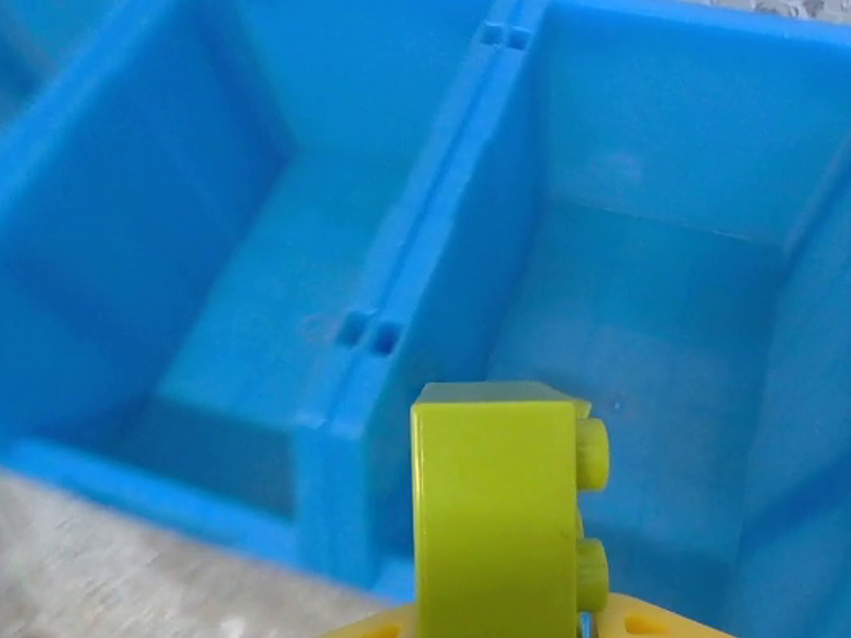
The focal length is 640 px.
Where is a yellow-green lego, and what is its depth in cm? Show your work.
Pixel: (508, 454)
Edge pixels: (417, 581), (606, 581)
Size in the image = 606 - 417 = 189 px
Physical size ≈ 2.3 cm
Depth = focal length * physical size / size in the image = 640 * 2.3 / 189 = 7.8 cm
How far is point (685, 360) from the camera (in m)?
0.30
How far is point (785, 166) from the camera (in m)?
0.28
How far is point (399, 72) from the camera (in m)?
0.30
